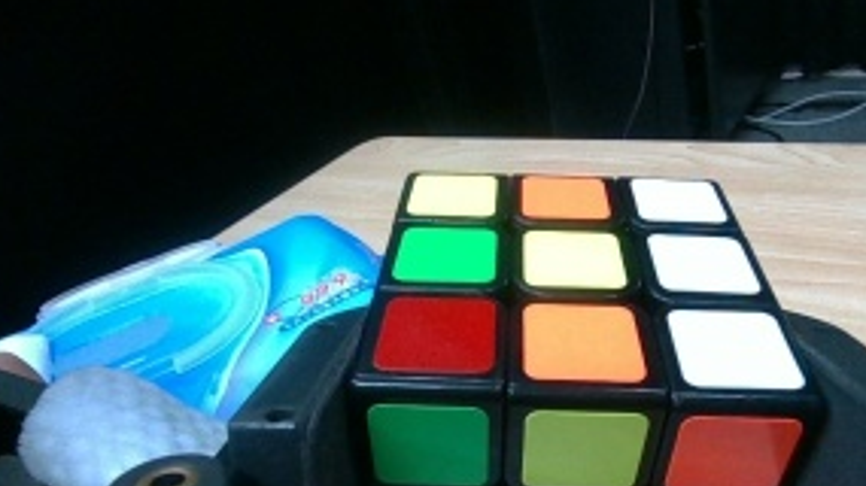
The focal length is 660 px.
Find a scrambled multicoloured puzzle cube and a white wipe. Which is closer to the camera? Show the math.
Scrambled multicoloured puzzle cube: at (587, 405), depth: about 6.9 cm
White wipe: at (104, 423), depth: about 9.0 cm
Compare the depths: 6.9 < 9.0
Closer: scrambled multicoloured puzzle cube
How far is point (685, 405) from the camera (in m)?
0.069
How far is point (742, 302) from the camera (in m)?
0.080
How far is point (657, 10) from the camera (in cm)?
131.1
